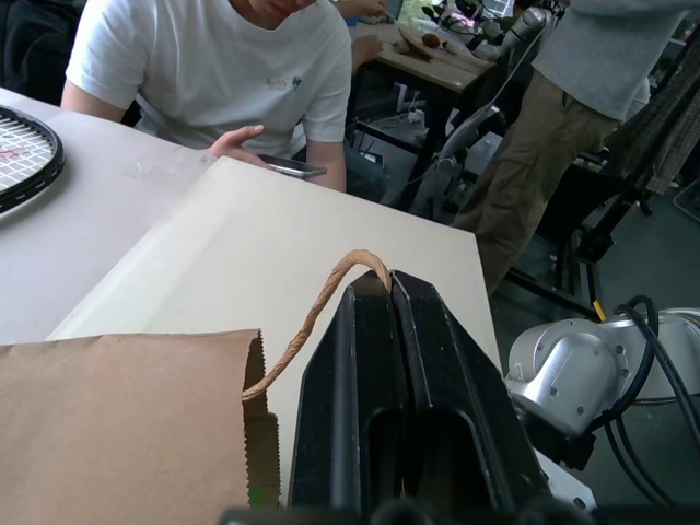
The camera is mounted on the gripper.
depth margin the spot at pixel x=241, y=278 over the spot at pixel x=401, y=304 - 0.343 metres
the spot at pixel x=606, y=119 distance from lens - 1.125 metres
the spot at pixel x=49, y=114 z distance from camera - 0.562 metres
